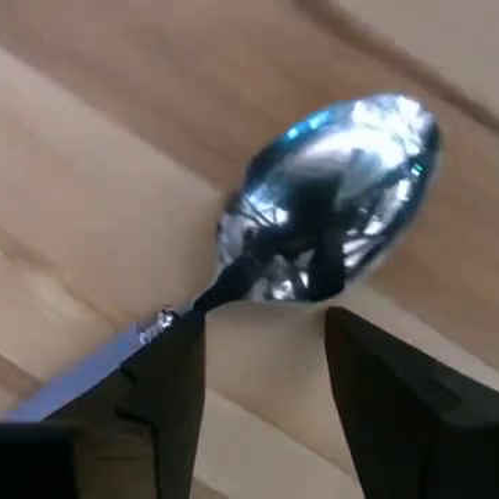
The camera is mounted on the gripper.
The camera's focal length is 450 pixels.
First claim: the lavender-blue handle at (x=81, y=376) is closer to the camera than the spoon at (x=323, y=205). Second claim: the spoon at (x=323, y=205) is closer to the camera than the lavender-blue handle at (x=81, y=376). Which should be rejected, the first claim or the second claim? the first claim
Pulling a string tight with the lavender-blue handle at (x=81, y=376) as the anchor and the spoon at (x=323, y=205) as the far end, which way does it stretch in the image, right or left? right
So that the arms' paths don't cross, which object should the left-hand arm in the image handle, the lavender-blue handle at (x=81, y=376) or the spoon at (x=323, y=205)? the lavender-blue handle
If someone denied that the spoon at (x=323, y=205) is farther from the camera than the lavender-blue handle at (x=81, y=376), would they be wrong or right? right
